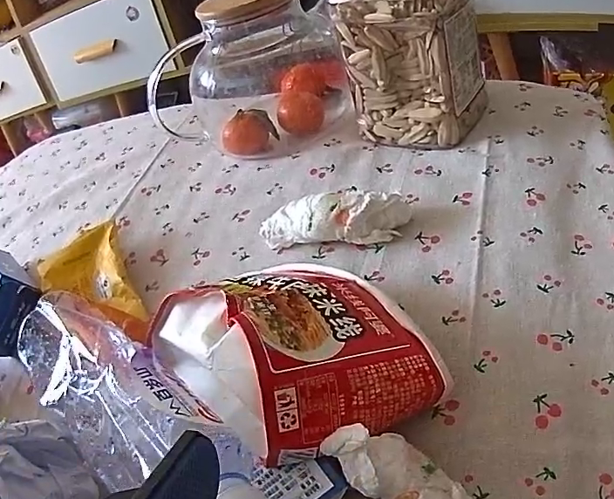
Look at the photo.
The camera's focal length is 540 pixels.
- I'm trying to tell which is farther from the camera, the spot at pixel (x=522, y=179) or the spot at pixel (x=392, y=315). Tell me briefly.
- Looks like the spot at pixel (x=522, y=179).
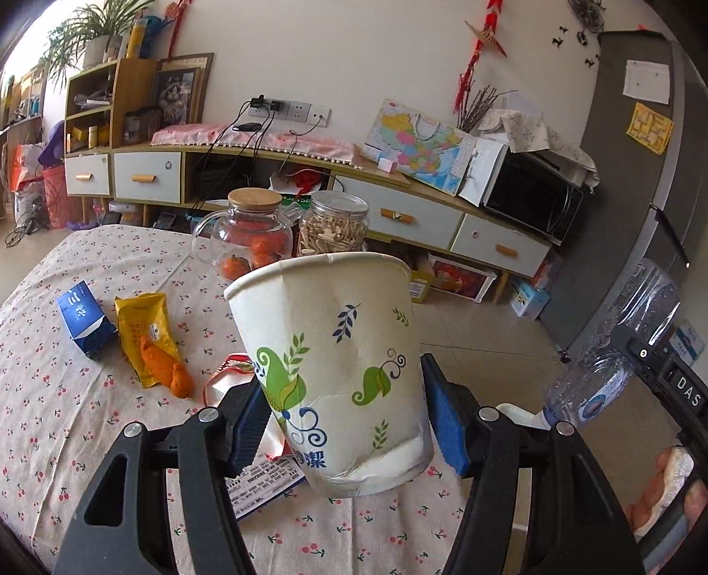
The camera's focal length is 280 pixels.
- I'm trying to tell which is farther from the camera, the spot at pixel (x=421, y=319) or the spot at pixel (x=155, y=292). Tell me briefly.
- Looks like the spot at pixel (x=421, y=319).
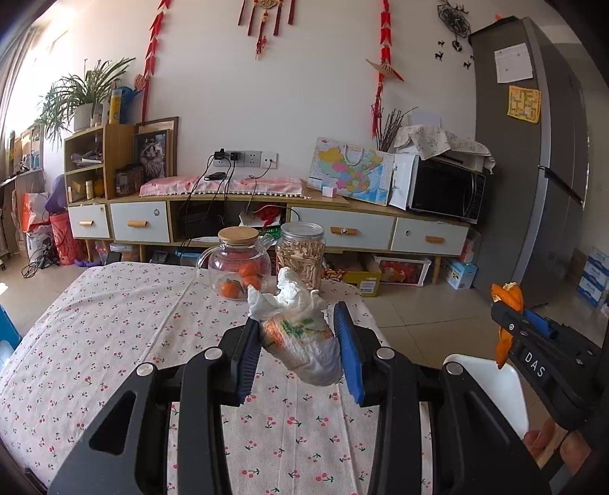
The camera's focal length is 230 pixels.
- I'm trying to tell which is farther from the camera, the spot at pixel (x=160, y=106) or the spot at pixel (x=428, y=364). Tell me briefly.
- Looks like the spot at pixel (x=160, y=106).
